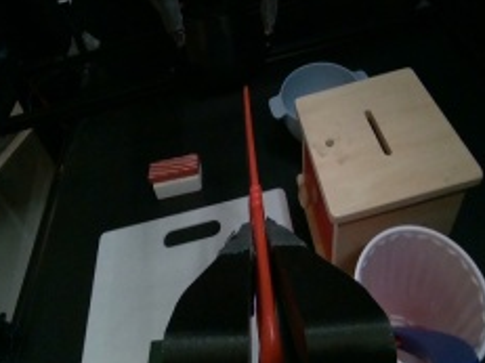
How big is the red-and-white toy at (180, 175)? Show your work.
Real size ≈ 7.4 cm
Opposite edges: (151, 182), (200, 171)
Size in pixels = √((200 - 151)² + (182 - 171)²) = 50 px
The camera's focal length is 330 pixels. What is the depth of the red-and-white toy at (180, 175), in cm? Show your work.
Distance from the camera = focal length · real size / size in pixels = 330 · 7.4 / 50 = 48.8 cm
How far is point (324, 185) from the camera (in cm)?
32.0
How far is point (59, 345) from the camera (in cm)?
39.8
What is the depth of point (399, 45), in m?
0.636
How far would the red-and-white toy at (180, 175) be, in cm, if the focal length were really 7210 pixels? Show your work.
Distance from the camera = focal length · real size / size in pixels = 7210 · 7.4 / 50 = 1067.1 cm
